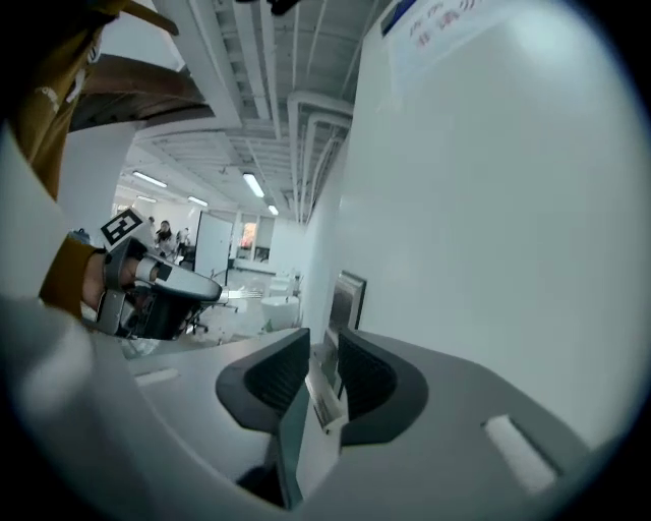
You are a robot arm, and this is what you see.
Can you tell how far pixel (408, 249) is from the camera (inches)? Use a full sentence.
Seen from the camera, pixel (408, 249) lies at a depth of 5.4 inches.
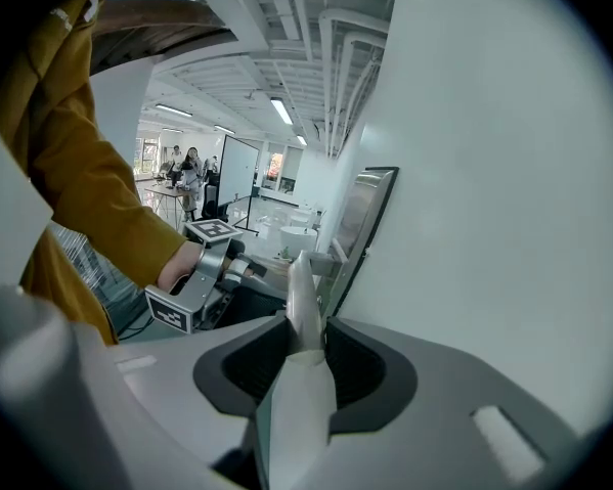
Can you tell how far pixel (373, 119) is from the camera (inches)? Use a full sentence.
Seen from the camera, pixel (373, 119) lies at a depth of 7.0 inches.
